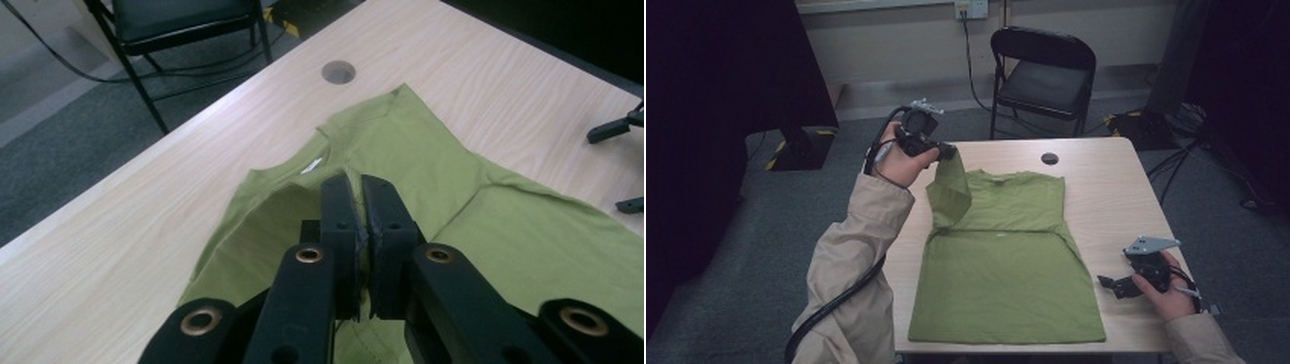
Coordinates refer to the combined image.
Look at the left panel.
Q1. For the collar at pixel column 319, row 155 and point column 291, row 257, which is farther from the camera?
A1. The collar at pixel column 319, row 155 is further.

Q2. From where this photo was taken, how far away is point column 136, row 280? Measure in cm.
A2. It's roughly 33.8 cm from the lens.

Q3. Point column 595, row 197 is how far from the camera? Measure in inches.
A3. About 15.0 in.

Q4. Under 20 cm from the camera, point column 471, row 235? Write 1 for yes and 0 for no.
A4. 0

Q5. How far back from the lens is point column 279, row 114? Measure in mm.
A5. Point column 279, row 114 sits about 442 mm away.

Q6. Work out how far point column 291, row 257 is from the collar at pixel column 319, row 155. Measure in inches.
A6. It's about 12.9 in.

